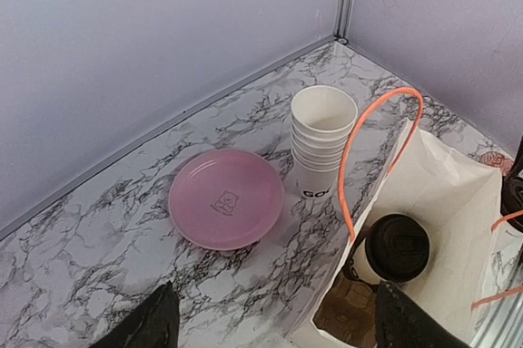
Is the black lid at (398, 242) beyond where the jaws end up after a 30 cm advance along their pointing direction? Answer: No
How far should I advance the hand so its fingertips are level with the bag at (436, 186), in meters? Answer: 0.191 m
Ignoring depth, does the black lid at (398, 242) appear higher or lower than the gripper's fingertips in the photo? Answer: Higher
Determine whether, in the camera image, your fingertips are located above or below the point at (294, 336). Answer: Above
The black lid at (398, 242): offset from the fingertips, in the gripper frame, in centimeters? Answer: 14.8 cm right, 16.3 cm down, 19.3 cm forward
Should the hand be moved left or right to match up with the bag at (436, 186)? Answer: Right
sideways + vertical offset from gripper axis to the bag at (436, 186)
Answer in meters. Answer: 0.176 m right, 0.082 m down
